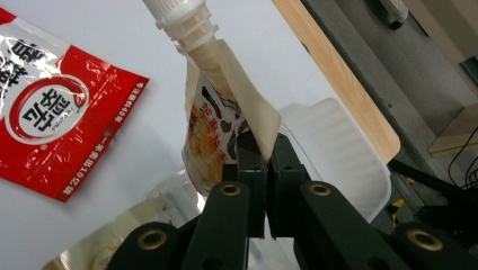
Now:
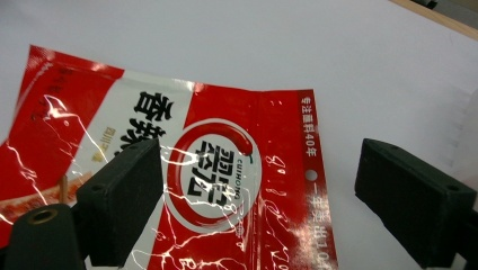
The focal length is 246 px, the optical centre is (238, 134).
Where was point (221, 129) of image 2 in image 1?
[70, 84]
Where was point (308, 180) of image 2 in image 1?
[103, 134]
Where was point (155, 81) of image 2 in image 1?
[39, 34]
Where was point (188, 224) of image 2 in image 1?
[13, 134]
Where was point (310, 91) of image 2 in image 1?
[147, 80]
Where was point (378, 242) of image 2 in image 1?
[131, 182]
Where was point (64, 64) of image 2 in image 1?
out of view
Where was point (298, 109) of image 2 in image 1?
[131, 89]
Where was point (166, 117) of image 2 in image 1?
[33, 63]
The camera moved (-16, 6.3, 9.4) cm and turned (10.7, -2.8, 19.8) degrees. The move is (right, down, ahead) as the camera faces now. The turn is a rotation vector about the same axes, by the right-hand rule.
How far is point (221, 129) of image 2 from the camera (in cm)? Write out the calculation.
Match in image 1: (70, 84)
Lens distortion: small
With the camera's turn undone = (70, 84) rotated by (-10.7, 2.8, -19.8) degrees = (88, 186)
Shift in x = 88 - 221 = -133 px
Pixels from centre = 88 - 238 = -150 px
Depth = (focal length × move right - pixels from centre × move ahead) / shift = (246 × (-16) - (-150) × 9.4) / (-133) = (-3936 - (-1410)) / (-133) = -2526 / (-133) = 19.0 cm
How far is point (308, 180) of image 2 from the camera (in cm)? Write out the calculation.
Match in image 1: (103, 134)
Lens distortion: small
With the camera's turn undone = (103, 134) rotated by (-10.7, 2.8, -19.8) degrees = (130, 224)
Shift in x = 130 - 308 = -178 px
Pixels from centre = 130 - 238 = -108 px
Depth = (focal length × move right - pixels from centre × move ahead) / shift = (246 × (-16) - (-108) × 9.4) / (-178) = (-3936 - (-1015.2)) / (-178) = -2920.8 / (-178) = 16.4 cm
